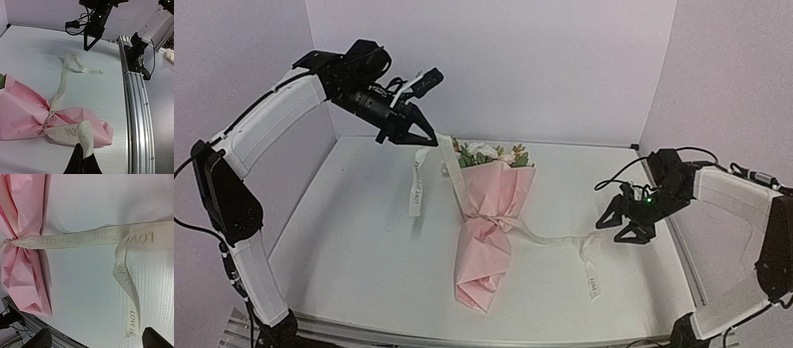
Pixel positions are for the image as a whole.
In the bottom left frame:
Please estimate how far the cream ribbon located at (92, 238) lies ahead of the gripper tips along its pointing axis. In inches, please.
Approx. 5.7 in
